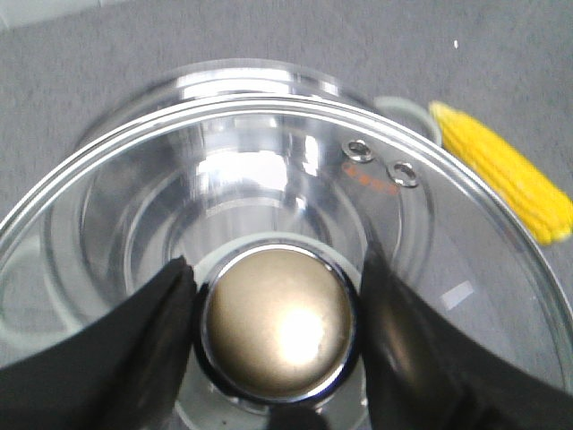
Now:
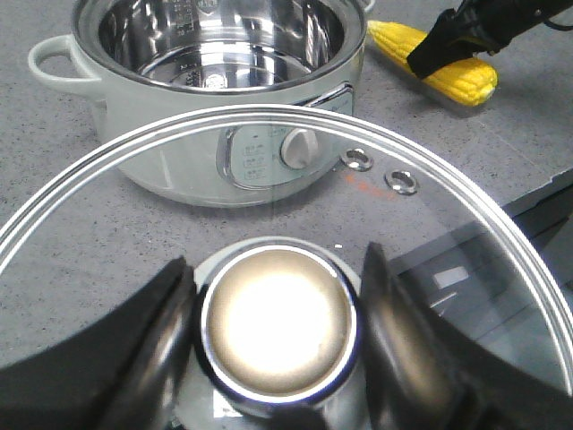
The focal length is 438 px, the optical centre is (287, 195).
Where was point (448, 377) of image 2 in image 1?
on the gripper
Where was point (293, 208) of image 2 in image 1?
hidden
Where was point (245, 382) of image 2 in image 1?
moved
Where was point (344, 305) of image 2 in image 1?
moved
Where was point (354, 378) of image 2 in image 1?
moved
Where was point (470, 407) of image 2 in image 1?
on the gripper
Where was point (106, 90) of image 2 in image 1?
hidden
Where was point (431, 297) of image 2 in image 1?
out of view
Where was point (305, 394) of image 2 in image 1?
moved
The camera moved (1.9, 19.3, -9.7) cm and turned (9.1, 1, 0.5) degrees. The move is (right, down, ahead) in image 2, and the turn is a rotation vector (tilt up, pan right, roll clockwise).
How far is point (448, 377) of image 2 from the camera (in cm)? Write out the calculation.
In image 1: it moves with the camera, so can't triangulate
Depth by eye ≈ 7.4 cm
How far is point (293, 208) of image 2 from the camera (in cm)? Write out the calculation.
In image 1: hidden, so can't triangulate
Depth by eye ≈ 40.5 cm
